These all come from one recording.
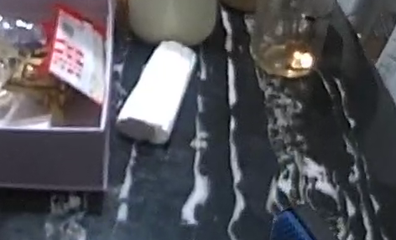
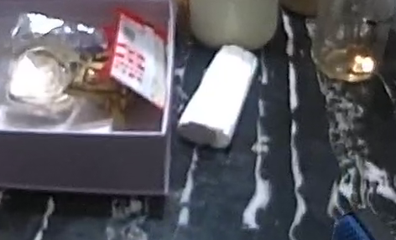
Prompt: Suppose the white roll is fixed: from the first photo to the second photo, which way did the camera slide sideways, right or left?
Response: left

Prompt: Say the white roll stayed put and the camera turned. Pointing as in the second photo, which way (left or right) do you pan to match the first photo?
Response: right

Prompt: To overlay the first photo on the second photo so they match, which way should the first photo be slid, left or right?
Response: right

